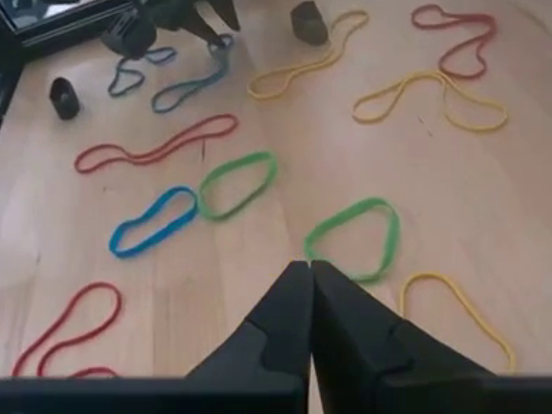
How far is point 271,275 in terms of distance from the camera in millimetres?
281

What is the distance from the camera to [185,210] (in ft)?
1.107

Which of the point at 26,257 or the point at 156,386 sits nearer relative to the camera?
the point at 156,386

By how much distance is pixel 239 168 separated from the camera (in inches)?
13.93

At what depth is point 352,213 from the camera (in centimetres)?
29.6

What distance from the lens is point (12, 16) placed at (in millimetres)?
577

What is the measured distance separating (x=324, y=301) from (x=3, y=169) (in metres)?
0.453

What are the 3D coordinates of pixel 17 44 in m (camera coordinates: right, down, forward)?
(-0.331, -0.208, 0.583)

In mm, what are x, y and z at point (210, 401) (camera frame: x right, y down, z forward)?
(-5, 15, 34)

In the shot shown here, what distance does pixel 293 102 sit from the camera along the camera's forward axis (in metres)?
0.391

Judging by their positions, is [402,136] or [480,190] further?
[402,136]

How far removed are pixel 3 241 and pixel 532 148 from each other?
398 mm

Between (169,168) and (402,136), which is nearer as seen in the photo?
(402,136)

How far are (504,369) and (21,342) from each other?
285mm

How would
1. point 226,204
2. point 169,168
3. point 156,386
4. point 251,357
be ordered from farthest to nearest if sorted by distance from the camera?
point 169,168 → point 226,204 → point 251,357 → point 156,386

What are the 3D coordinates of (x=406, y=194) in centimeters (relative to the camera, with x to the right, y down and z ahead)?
(8.3, -0.8, 29.5)

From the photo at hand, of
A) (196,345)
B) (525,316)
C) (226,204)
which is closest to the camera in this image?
(525,316)

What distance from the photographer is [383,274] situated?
26.2cm

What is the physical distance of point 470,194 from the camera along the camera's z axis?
282 millimetres

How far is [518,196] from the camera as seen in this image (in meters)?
0.273

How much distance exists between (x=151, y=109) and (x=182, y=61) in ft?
0.263

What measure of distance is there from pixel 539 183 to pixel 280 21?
1.048 feet

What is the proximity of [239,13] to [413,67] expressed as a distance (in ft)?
0.793
